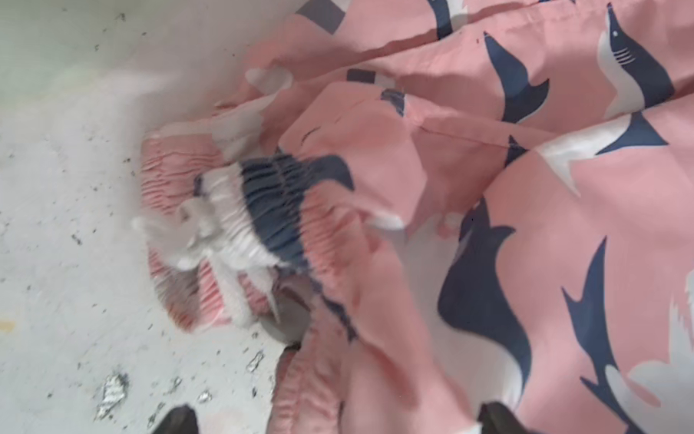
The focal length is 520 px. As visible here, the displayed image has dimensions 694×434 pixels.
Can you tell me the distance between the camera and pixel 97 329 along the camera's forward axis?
8.22 inches

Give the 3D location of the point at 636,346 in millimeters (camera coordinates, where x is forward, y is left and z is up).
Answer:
(225, -120, -49)

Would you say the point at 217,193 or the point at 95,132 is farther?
the point at 95,132

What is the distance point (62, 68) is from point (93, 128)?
0.023 meters

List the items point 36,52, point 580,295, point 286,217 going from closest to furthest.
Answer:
point 286,217, point 36,52, point 580,295

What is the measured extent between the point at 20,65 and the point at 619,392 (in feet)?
0.842

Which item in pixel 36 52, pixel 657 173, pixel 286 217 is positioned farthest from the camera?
pixel 657 173

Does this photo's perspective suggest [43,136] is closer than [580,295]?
Yes

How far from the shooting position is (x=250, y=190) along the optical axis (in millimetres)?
159

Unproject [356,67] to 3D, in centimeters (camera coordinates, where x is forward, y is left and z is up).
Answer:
(20.6, -0.4, 5.8)

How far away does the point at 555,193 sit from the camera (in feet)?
0.696

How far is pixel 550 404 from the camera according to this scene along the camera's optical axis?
201mm

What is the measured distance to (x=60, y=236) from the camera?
0.197m

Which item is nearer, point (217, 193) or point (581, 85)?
point (217, 193)

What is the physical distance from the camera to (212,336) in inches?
8.92

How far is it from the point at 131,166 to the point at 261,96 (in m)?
0.057

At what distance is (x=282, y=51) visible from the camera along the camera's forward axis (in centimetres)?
20.0

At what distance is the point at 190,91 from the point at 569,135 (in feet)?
0.533

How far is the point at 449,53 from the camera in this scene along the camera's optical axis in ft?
0.730

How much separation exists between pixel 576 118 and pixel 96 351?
0.233 meters

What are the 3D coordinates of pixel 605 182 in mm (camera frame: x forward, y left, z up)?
(225, -111, 15)

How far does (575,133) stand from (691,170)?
0.213 ft

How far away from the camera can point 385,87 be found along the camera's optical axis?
206 mm
